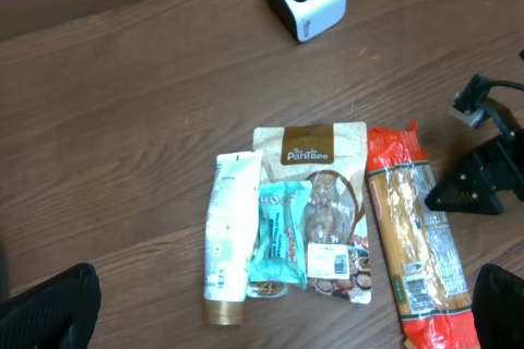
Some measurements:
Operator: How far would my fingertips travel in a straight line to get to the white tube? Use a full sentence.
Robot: The distance separating the white tube from the fingertips is 36.0 cm.
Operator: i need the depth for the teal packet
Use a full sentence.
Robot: The depth of the teal packet is 42.4 cm.
